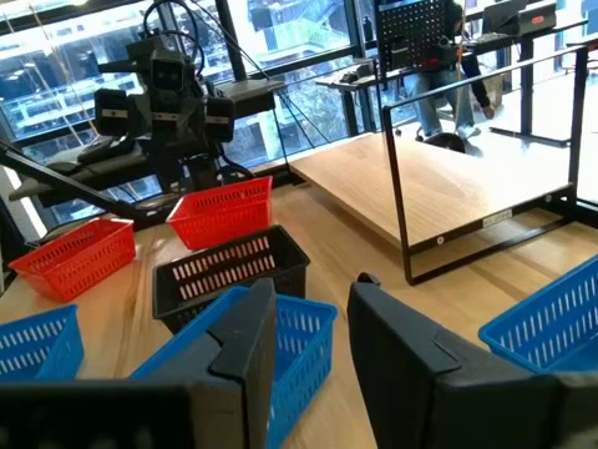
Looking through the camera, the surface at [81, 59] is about 326.3 cm away.
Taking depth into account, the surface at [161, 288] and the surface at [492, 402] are 40.8 cm apart.
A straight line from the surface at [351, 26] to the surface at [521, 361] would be 390.8 cm long.
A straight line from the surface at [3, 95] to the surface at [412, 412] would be 414.9 cm long.
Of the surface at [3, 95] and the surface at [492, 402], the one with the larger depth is the surface at [3, 95].
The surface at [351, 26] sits 365.6 cm from the camera.
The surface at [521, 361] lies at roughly 23.5 cm from the camera.
